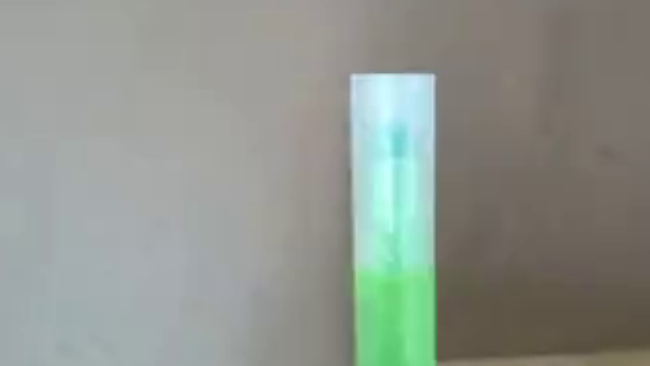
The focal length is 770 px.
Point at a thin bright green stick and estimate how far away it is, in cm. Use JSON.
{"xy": [394, 307], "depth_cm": 14.3}
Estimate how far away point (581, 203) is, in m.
0.44
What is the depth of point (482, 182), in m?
0.43
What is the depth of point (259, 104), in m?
0.41
